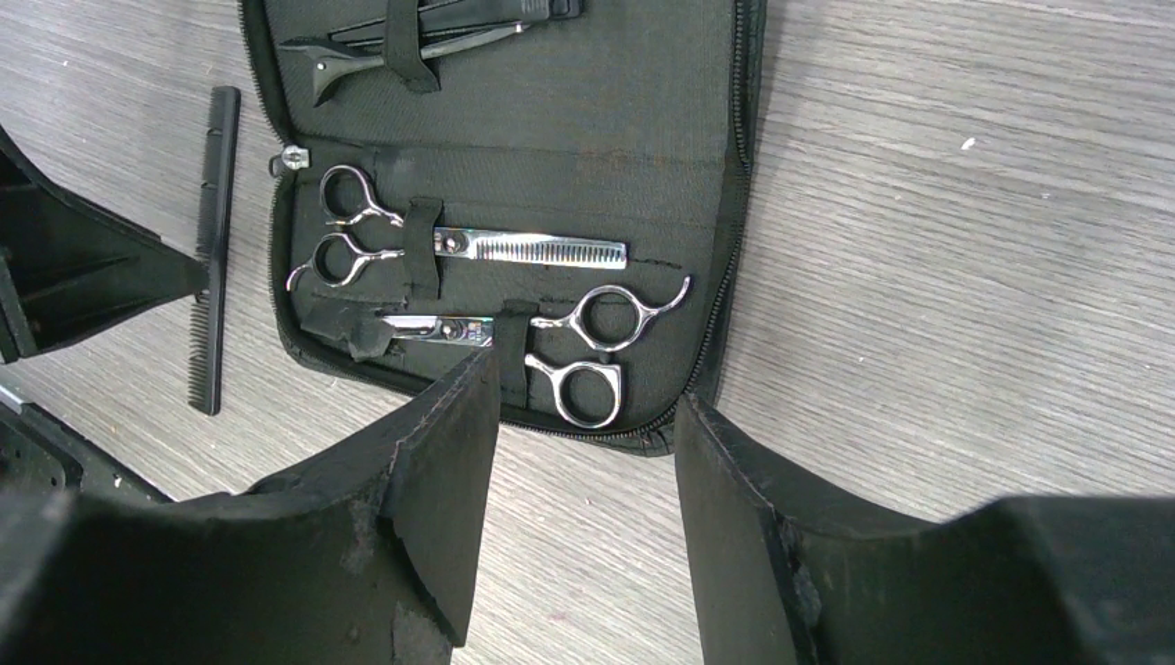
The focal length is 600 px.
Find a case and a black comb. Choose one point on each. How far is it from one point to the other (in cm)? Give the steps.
Case: pixel (568, 130), depth ~ 22.1 cm
Black comb: pixel (226, 96), depth ~ 29.8 cm
Difference across the image ~ 18.0 cm
Depth difference = 29.8 - 22.1 = 7.7 cm
Total distance = sqrt(difference across the image**2 + depth difference**2) = sqrt(18.0**2 + 7.7**2) = 19.6 cm
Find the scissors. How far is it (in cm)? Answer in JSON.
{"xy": [467, 331], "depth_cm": 24.5}
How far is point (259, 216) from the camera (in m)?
0.298
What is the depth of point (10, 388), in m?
0.403
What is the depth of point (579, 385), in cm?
23.1
